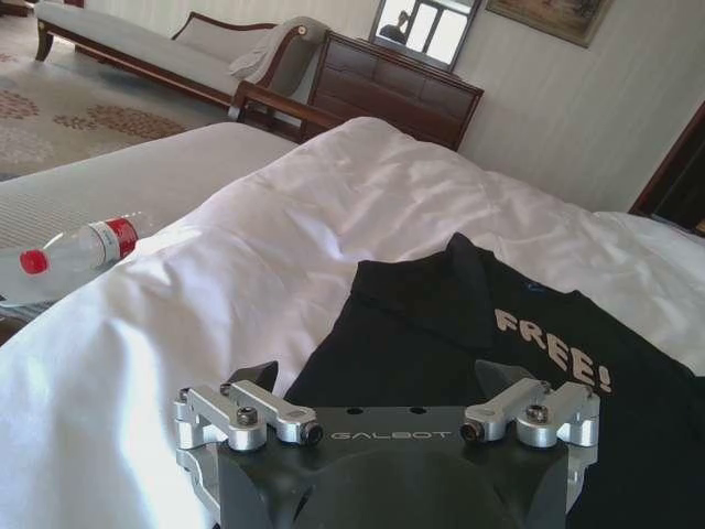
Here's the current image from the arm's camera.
Estimate how far the black cloth near <463, 320> lies from the spot at pixel <337, 235> in the physical scene. around 8.6 in
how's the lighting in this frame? soft daylight, a bit dim indoors
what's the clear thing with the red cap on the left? a plastic bottle
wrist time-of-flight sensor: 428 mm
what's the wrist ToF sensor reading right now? The wrist ToF sensor reads 428 mm.
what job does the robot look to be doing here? handling or folding clothing
The black cloth near <463, 320> — depth? around 20.3 in
What's the depth of the spot at pixel <94, 312> in this frame? around 12.2 in
Report the point-to-point distance between the spot at pixel <284, 56> and the spot at pixel <234, 162>. around 75.0 in
